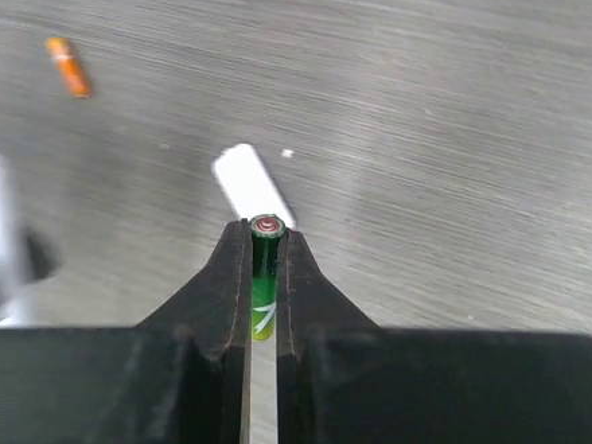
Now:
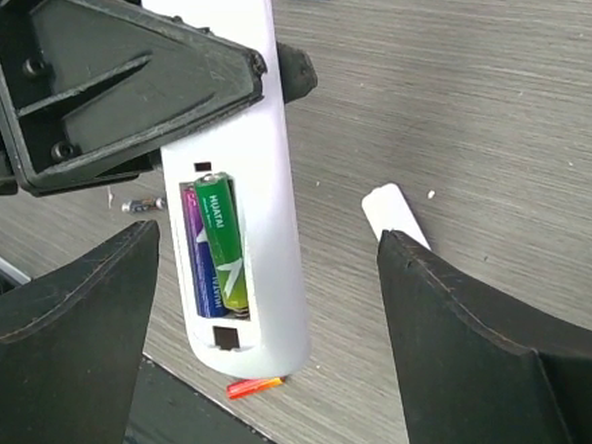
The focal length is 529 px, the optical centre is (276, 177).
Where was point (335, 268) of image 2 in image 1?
[194, 240]
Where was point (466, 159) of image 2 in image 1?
[321, 111]
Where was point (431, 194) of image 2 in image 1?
[286, 153]
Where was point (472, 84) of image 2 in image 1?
[324, 21]
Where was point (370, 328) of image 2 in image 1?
hidden
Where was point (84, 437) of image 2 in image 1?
on the gripper
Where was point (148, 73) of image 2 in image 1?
out of view
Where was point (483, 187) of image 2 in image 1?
[341, 143]
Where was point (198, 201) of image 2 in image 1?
moved
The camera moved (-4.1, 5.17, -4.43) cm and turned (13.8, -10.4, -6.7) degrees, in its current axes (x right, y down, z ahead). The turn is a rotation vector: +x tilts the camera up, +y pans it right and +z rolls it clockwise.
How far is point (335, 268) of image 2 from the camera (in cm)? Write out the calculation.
Same point in image 1: (194, 240)
Lens distortion: small
Without the rotation = (194, 240) rotated by (-13.8, 10.4, 6.7) degrees = (274, 369)
Parallax in y = 369 - 268 = 101 px
Pixels from centre = 369 - 177 = 192 px
Depth = (focal length * move down - pixels from centre * move ahead) / parallax = (529 * 5.17 - 192 * (-4.43)) / 101 = (2734.93 - (-850.56)) / 101 = 3585.49 / 101 = 35.5 cm
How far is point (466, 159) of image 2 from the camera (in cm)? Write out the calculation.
Same point in image 1: (321, 111)
Lens distortion: small
Without the rotation = (321, 111) rotated by (-13.8, 10.4, 6.7) degrees = (421, 251)
Parallax in y = 251 - 159 = 92 px
Pixels from centre = 251 - 177 = 74 px
Depth = (focal length * move down - pixels from centre * move ahead) / parallax = (529 * 5.17 - 74 * (-4.43)) / 92 = (2734.93 - (-327.82)) / 92 = 3062.75 / 92 = 33.3 cm
